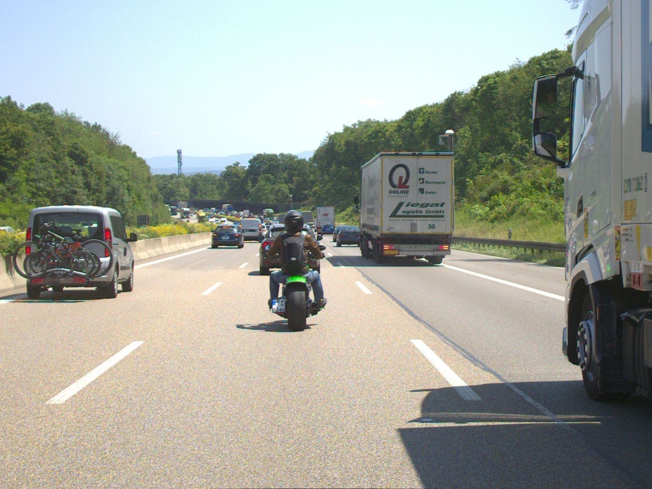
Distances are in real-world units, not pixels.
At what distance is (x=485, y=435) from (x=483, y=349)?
258 inches

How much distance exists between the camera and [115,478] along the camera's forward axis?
320 inches

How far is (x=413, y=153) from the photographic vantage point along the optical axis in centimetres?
4830

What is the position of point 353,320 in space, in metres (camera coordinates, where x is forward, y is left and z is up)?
(20.71, -0.40, -1.11)

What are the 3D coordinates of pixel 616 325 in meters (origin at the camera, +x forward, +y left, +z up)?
(11.31, -2.35, -0.65)

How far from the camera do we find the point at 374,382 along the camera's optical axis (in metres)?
12.8

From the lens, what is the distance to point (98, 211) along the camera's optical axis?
26593 millimetres

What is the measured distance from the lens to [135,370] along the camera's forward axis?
1387 centimetres

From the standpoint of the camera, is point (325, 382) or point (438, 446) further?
point (325, 382)

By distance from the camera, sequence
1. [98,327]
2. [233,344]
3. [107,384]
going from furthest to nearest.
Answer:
1. [98,327]
2. [233,344]
3. [107,384]

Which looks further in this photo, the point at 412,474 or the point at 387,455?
the point at 387,455

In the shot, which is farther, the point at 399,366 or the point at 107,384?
the point at 399,366

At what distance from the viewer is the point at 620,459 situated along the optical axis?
8717 millimetres

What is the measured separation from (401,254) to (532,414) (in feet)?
123

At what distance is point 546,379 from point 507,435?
138 inches

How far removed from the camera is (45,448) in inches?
361

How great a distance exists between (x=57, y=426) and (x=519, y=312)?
44.3 ft

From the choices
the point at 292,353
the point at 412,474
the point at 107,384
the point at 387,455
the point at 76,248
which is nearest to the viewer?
the point at 412,474

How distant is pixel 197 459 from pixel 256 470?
47 centimetres

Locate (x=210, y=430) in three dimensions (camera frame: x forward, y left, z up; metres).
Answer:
(9.86, 0.82, -1.31)

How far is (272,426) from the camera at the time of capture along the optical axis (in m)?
10.2

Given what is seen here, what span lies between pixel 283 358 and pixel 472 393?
11.2 ft

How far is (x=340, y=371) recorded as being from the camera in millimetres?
13965
